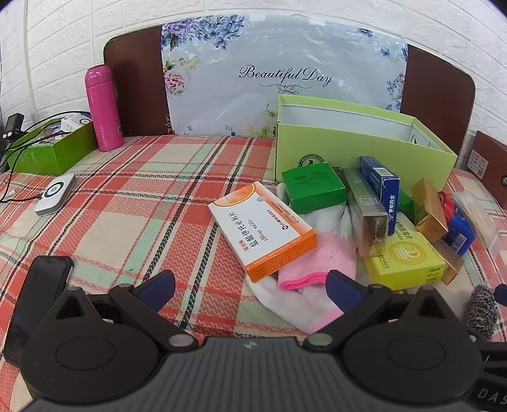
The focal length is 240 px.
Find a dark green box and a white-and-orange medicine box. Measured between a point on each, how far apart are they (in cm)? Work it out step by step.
Dark green box: at (314, 186), depth ≈ 24.4 cm
White-and-orange medicine box: at (266, 235), depth ≈ 20.3 cm
Difference across the image ≈ 7.2 cm
Depth difference = 24.4 - 20.3 = 4.1 cm
Distance = sqrt(difference across the image^2 + depth difference^2) = sqrt(7.2^2 + 4.1^2) = 8.3 cm
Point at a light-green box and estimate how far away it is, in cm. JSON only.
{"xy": [317, 131], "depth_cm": 26.1}
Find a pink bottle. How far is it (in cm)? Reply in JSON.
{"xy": [101, 100], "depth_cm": 38.0}
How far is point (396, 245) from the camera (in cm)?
18.1
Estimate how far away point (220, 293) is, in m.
0.199
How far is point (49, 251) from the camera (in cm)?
21.7
